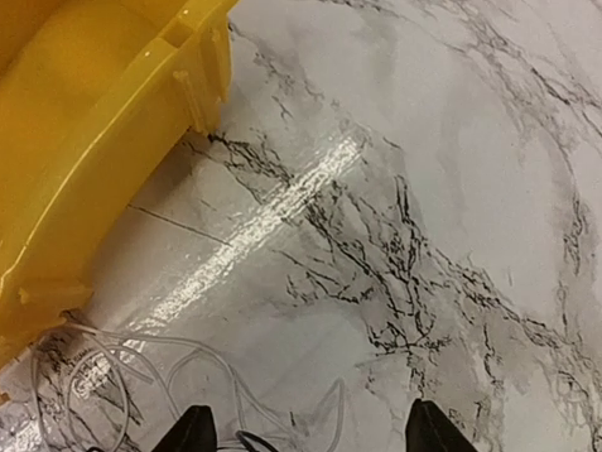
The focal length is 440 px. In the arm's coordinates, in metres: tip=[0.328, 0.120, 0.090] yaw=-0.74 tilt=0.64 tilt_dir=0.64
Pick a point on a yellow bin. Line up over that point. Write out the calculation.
Yellow bin: at (73, 35)
Where the gripper would land: (285, 365)
Offset right in the image ≈ -0.102 m
Offset up in the image ≈ 0.148 m
Image right, in the arm's axes = (cos(yaw), sin(yaw)) = (cos(-0.74), sin(-0.74)) = (0.738, -0.674)
Image up, in the arm's axes = (-sin(yaw), cos(yaw)) = (0.674, 0.738)
Move = offset right × image right + offset up × image up = -0.102 × (0.738, -0.674) + 0.148 × (0.674, 0.738) = (0.024, 0.178) m
Goal = tip + move = (0.328, 0.120) + (0.024, 0.178) = (0.352, 0.298) m
Distance to move = √(0.024² + 0.178²) = 0.180 m
Lined up before moving (within 0.02 m)? 0.180 ≥ 0.02, so no
